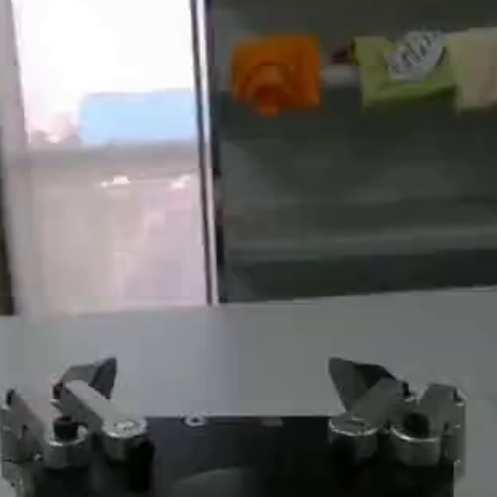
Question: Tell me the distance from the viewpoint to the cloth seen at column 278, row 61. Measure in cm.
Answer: 106.1 centimetres

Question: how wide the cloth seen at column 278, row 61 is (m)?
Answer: 0.179 metres

